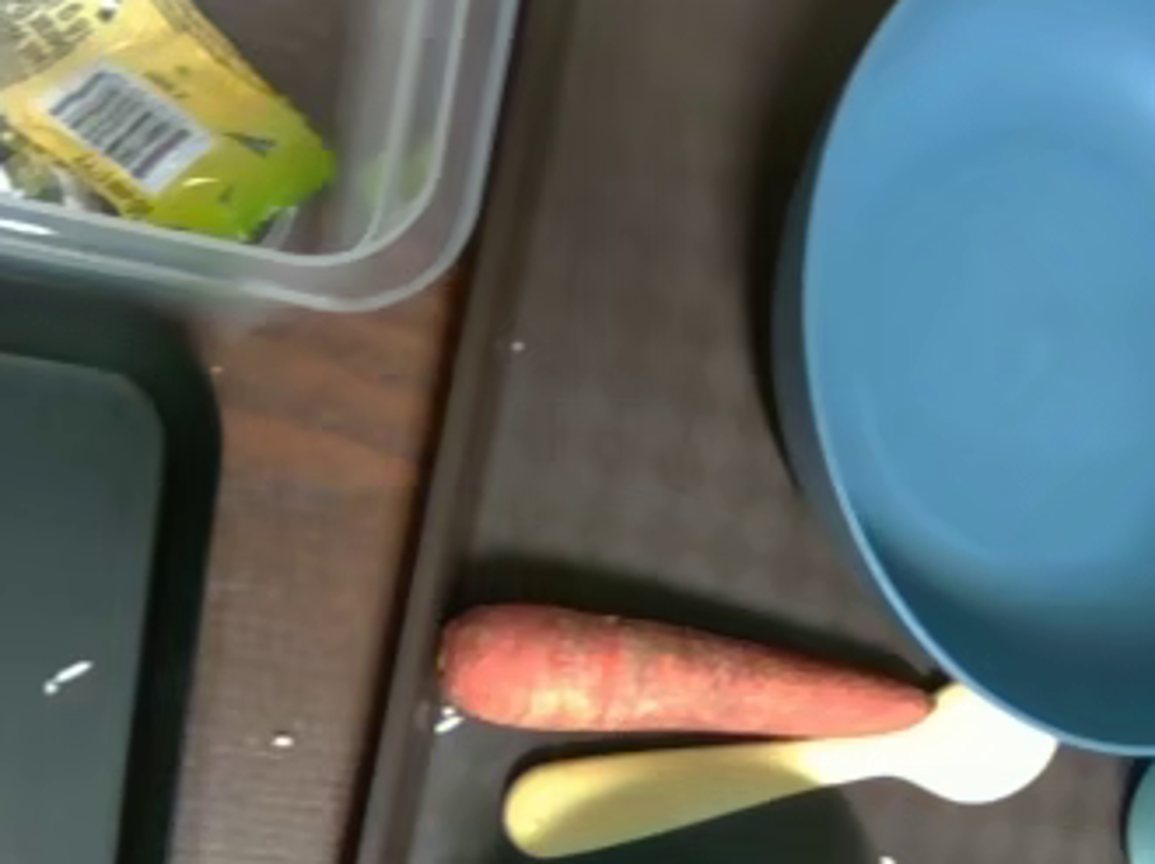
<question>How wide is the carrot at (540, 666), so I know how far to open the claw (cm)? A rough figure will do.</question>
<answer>Maybe 2 cm.</answer>
